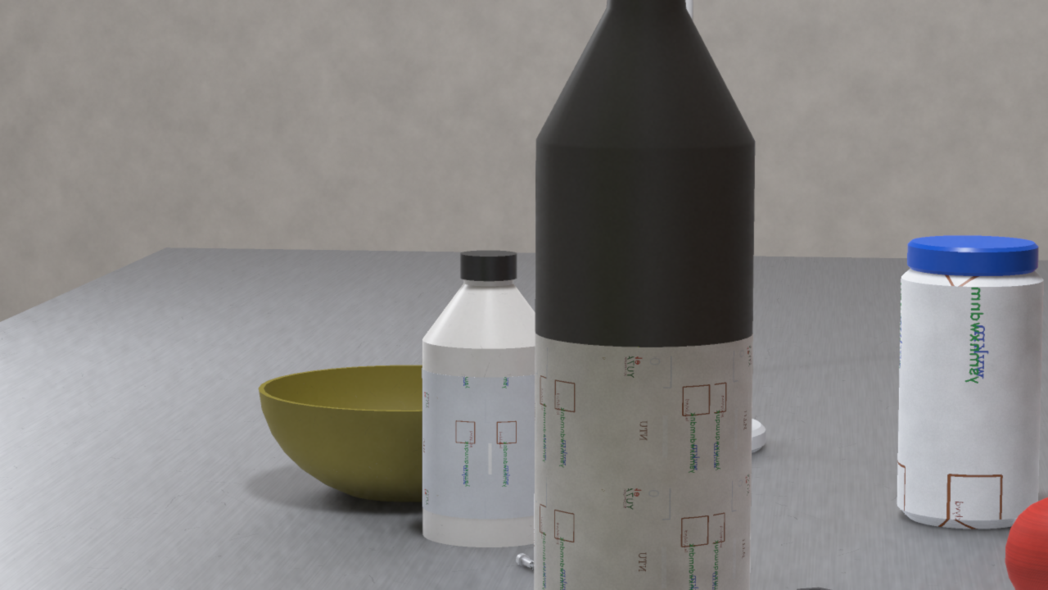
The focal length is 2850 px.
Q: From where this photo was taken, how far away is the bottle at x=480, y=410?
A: I'd estimate 4.8 feet.
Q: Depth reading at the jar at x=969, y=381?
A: The depth is 5.0 feet.
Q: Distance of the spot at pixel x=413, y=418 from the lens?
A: The spot at pixel x=413, y=418 sits about 5.1 feet away.
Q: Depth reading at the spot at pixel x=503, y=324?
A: About 4.8 feet from the camera.
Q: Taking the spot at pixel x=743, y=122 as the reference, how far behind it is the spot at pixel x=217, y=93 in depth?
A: 10.1 feet behind.
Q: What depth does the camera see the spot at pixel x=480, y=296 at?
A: 4.9 feet.
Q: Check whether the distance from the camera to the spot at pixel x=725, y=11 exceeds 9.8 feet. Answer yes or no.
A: yes
